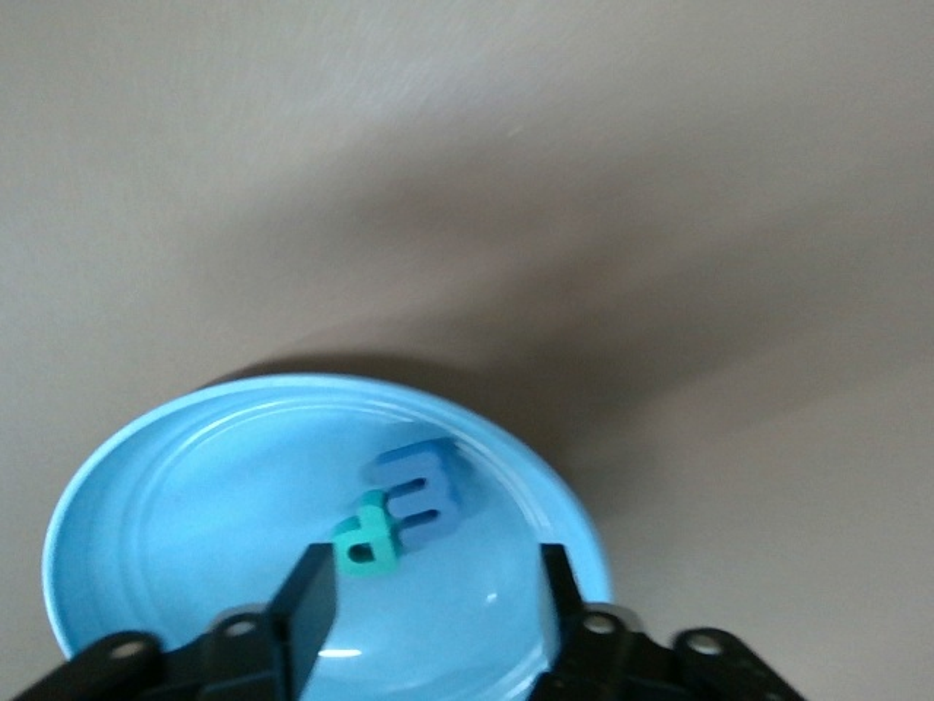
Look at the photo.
### Tell me which way, left or right, the TCP should go for the blue plate at (117,482).
Left

### Please report the distance between the lens and the blue plate at (117,482). Give it in inches. Round it.
7in

